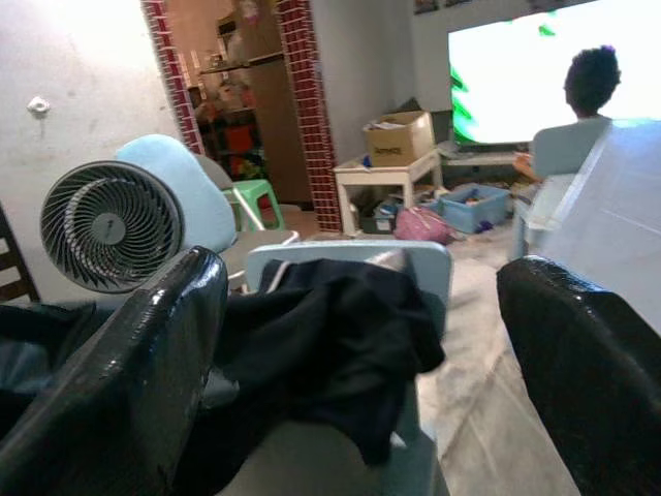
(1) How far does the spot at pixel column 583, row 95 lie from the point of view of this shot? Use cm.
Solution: Around 129.6 cm.
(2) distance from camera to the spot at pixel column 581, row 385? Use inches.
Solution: Around 2.8 in.
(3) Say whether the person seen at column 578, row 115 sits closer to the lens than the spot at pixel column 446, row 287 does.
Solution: No.
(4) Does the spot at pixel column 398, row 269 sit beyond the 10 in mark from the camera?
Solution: Yes.
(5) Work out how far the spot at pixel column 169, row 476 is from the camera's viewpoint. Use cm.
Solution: Around 7.1 cm.
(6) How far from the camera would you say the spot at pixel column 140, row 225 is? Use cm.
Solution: Around 80.1 cm.
